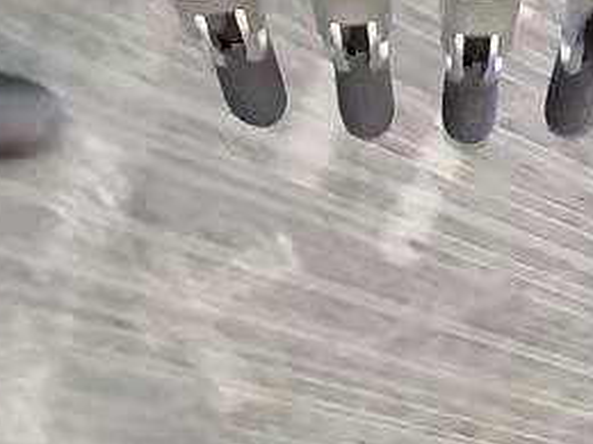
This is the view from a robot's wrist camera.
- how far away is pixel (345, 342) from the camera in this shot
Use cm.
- About 70.6 centimeters from the camera.
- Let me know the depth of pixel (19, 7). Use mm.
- Roughly 591 millimeters from the viewpoint.
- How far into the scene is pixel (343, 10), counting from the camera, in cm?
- It's 14.8 centimeters away.
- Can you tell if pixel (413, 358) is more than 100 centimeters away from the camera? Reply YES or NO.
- NO
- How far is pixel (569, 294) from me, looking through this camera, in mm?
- Roughly 740 millimeters from the viewpoint.
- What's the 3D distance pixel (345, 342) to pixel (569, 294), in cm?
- That's roughly 26.2 centimeters.
